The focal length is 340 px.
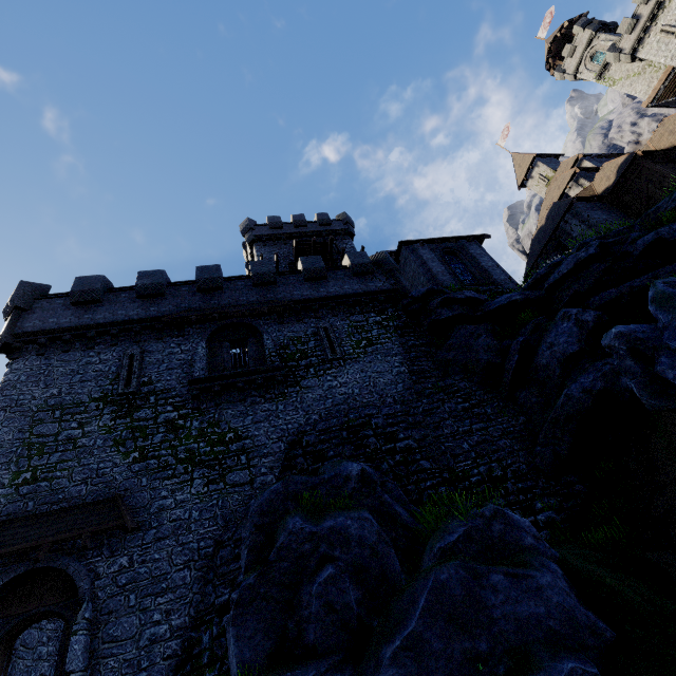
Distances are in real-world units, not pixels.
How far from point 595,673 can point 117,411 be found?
16.0 metres

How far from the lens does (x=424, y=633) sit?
19.9 ft

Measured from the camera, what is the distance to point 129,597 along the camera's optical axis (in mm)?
10086

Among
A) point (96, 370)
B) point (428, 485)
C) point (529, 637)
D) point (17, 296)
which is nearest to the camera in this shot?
point (529, 637)

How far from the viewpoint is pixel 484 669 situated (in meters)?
5.67

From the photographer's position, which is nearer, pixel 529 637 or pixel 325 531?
pixel 529 637

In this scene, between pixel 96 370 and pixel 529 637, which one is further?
pixel 96 370

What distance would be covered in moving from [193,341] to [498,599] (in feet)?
50.3

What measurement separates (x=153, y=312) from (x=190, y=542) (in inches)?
441

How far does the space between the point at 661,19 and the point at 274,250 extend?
5104cm

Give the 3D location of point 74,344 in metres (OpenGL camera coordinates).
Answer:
(-12.52, -0.33, -16.06)

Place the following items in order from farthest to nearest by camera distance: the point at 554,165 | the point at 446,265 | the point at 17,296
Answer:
the point at 554,165 > the point at 446,265 > the point at 17,296

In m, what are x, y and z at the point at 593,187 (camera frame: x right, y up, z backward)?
(20.00, 11.80, -26.50)

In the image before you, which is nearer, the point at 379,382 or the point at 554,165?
the point at 379,382

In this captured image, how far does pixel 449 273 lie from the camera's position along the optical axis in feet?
73.3

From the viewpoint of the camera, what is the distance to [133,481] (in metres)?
12.3

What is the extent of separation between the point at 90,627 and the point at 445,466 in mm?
12022

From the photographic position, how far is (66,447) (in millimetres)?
12859

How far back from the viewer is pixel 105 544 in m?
10.9

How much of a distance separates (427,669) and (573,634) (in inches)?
106

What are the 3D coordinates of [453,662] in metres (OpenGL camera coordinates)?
(1.98, -5.55, -5.78)

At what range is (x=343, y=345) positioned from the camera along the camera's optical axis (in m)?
17.4

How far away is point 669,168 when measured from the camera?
21.6 m
